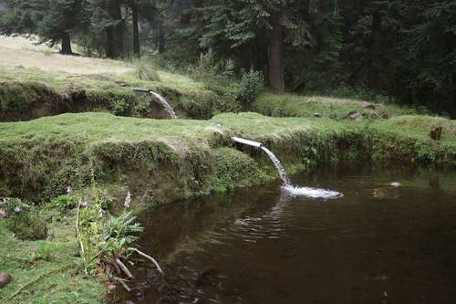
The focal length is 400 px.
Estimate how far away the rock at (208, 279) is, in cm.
477.0
